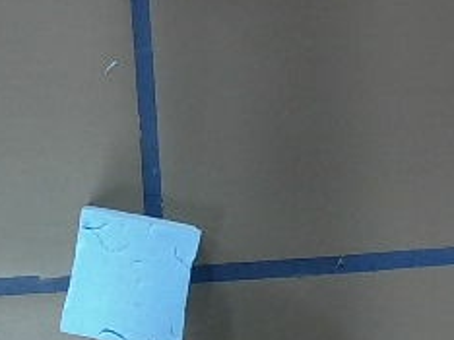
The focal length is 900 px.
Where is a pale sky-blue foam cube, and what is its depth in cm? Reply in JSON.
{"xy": [132, 259], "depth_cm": 43.0}
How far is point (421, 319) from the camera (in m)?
0.499
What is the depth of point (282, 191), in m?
0.489
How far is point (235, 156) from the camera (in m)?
0.486
